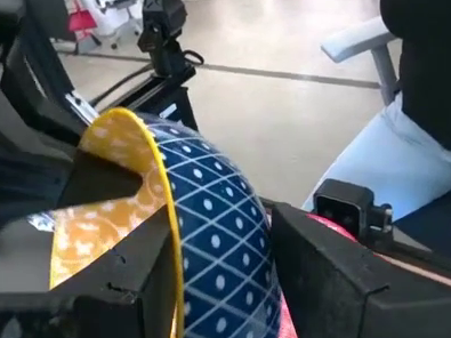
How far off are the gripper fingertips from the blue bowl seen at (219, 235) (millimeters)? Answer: 19 mm
